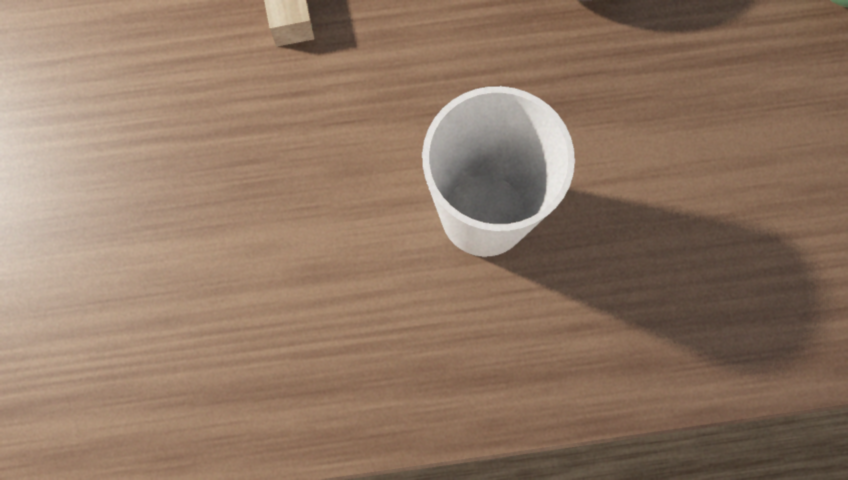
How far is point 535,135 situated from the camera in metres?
0.472

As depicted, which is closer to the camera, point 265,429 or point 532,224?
point 532,224

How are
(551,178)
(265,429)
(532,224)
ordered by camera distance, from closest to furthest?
1. (532,224)
2. (551,178)
3. (265,429)

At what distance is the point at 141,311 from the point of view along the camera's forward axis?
52.5cm

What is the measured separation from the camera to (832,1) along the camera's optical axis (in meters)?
0.559

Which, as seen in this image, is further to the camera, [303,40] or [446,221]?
[303,40]

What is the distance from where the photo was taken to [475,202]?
53.7 cm

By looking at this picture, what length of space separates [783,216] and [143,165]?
1.230 feet

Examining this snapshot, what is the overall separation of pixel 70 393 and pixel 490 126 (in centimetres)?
27.4

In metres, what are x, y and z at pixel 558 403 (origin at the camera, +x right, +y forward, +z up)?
(0.074, 0.513, -0.090)

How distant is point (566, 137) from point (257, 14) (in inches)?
9.04

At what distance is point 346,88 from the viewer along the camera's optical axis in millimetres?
558

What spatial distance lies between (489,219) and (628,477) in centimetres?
67.4

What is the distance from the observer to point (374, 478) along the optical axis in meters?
1.104

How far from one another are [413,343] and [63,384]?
196mm

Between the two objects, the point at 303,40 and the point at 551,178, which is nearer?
the point at 551,178

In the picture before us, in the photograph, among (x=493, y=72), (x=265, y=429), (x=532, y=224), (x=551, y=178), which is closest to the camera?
(x=532, y=224)

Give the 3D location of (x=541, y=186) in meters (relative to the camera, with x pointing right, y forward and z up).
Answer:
(0.062, 0.493, 0.028)

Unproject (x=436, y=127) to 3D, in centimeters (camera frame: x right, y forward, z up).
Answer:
(0.6, 44.4, 5.4)

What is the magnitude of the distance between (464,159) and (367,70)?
94mm

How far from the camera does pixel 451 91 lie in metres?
0.557

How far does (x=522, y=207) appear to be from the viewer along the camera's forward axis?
53.6 cm

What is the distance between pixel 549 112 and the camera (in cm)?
44.6
